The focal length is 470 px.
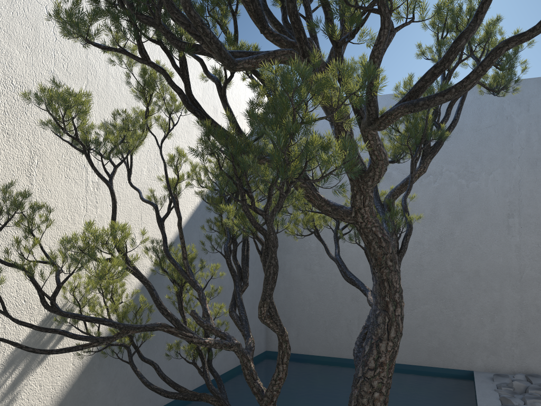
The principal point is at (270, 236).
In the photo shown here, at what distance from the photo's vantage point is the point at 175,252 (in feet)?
8.88

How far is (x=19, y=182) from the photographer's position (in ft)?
7.58

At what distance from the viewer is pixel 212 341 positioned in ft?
6.71

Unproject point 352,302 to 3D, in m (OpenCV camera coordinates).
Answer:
(0.86, 0.69, 4.91)

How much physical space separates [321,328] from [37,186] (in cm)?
339

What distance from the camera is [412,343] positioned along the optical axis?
184 inches

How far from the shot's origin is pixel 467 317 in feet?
14.7

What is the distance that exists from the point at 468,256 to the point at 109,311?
3479 mm

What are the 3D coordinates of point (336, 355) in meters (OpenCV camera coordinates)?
(0.70, 1.26, 4.97)

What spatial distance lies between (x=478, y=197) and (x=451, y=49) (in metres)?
3.62

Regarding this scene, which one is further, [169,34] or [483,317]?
[483,317]

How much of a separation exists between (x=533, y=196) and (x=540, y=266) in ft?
2.11

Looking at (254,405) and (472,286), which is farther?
(472,286)

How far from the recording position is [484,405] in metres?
3.50

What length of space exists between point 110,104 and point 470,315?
3676mm

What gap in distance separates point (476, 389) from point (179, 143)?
3.14 meters

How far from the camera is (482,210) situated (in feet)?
14.7

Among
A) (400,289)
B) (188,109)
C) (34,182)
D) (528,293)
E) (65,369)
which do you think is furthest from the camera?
(528,293)

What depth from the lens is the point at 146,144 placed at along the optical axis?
325 cm

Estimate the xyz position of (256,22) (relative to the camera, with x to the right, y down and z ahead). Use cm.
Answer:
(-5, -79, 174)

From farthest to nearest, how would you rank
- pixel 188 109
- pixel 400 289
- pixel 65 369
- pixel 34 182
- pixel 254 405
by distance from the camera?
pixel 254 405, pixel 65 369, pixel 34 182, pixel 400 289, pixel 188 109

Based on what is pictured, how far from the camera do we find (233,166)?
1529 mm
